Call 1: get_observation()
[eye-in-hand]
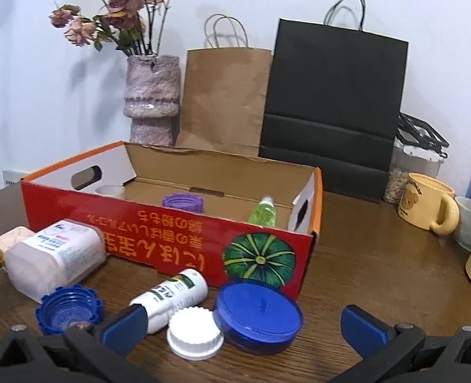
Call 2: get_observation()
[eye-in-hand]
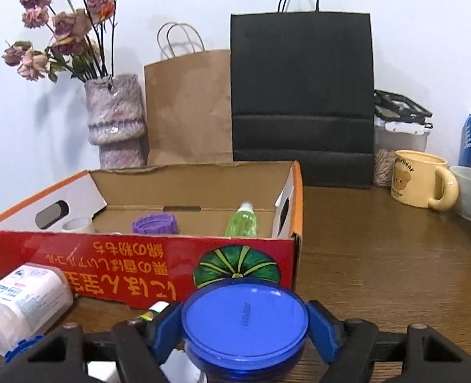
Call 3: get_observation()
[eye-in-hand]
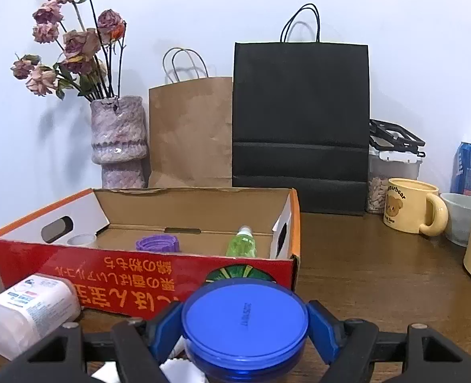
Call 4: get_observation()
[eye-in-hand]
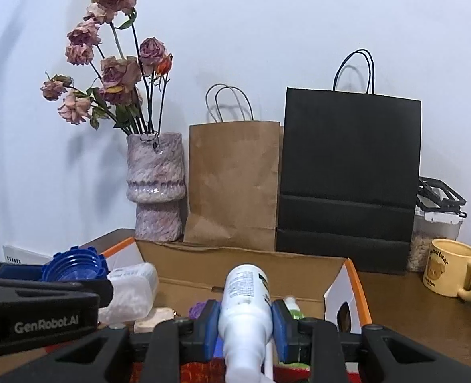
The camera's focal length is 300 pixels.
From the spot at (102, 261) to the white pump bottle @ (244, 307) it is 12.0 centimeters.
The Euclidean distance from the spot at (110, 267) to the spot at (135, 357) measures 33.4 centimeters.
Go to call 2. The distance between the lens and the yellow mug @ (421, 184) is 40.4 centimeters.
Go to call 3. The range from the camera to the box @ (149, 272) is 21.3 centimeters.
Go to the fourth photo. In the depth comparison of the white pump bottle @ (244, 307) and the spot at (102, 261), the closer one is the white pump bottle @ (244, 307).
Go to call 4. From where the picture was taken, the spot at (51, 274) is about 18.2 centimeters away.
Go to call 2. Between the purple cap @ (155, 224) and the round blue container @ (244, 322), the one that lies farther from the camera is the purple cap.
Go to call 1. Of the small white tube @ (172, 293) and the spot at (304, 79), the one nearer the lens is the small white tube @ (172, 293).
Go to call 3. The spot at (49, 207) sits 36.1 centimeters from the camera.
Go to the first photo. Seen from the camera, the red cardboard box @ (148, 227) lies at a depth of 25.2 centimeters.
